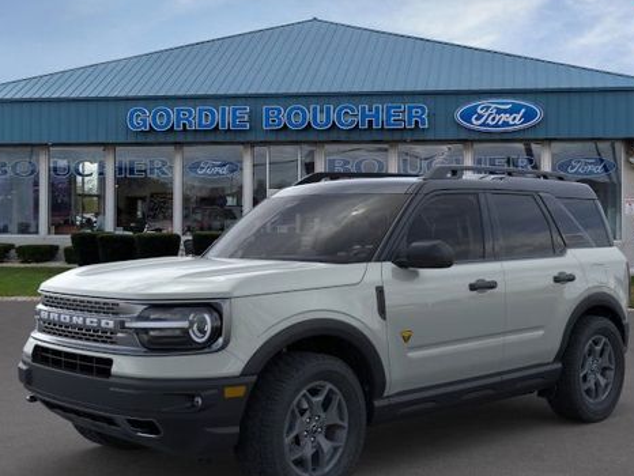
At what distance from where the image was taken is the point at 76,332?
4811mm

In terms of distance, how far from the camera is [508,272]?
19.3 feet

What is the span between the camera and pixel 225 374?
4378 mm

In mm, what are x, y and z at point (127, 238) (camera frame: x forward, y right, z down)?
(23242, -5178, 16)

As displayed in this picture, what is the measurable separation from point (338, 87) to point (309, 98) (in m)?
1.02

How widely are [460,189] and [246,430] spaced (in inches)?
92.6

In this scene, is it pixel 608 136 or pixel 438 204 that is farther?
pixel 608 136

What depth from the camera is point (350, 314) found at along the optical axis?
4.89 meters

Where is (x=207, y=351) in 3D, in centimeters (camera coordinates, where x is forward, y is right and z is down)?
(438, -56, 58)

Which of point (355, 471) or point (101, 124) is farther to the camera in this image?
point (101, 124)

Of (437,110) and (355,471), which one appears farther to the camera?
(437,110)

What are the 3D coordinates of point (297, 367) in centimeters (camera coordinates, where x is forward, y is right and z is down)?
(464, -11, 71)

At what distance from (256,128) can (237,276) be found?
66.6 ft

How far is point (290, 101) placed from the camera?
2426 cm

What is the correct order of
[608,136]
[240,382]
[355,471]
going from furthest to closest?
[608,136] → [355,471] → [240,382]

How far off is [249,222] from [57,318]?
1715mm

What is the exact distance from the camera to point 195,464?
18.2ft

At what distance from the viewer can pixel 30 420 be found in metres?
6.74

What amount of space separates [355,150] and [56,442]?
63.7 ft

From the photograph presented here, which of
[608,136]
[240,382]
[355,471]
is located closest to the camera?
[240,382]

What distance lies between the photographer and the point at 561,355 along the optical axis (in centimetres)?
633

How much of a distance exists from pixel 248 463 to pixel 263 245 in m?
1.71

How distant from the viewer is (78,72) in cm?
2803
